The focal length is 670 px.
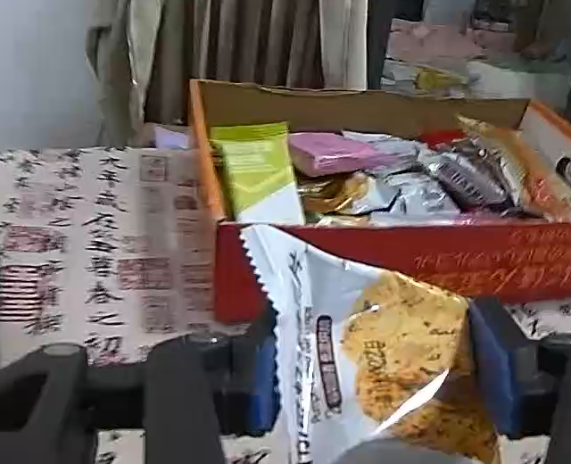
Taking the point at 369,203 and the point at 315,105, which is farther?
the point at 315,105

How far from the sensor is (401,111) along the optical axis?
58.8cm

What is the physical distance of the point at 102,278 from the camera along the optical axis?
419mm

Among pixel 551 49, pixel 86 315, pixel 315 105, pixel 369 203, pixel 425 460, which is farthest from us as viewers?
pixel 551 49

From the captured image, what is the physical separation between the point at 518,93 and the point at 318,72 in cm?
186.2

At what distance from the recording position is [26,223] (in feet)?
1.505

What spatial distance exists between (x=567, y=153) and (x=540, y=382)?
0.503 meters

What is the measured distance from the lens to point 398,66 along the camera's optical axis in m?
3.167

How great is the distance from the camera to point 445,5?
3666 mm

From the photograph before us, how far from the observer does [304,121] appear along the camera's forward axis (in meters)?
0.576

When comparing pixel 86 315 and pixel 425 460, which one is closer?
pixel 425 460

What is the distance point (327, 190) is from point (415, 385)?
1.232 feet

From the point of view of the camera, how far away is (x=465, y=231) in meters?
0.388

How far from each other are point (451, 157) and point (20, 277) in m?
0.347

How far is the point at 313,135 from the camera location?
0.552m

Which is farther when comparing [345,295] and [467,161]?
[467,161]

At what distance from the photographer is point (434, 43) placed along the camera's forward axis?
344.2 cm

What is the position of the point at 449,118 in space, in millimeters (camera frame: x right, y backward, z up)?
(152, -600, 105)

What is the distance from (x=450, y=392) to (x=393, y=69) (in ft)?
10.345

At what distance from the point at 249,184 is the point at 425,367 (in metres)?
0.324

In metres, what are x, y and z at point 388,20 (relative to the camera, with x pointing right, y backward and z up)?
(0.323, -2.043, 0.674)

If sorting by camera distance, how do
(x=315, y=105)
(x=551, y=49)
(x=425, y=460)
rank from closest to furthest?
(x=425, y=460) < (x=315, y=105) < (x=551, y=49)

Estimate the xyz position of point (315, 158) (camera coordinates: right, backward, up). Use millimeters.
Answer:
(22, -492, 54)
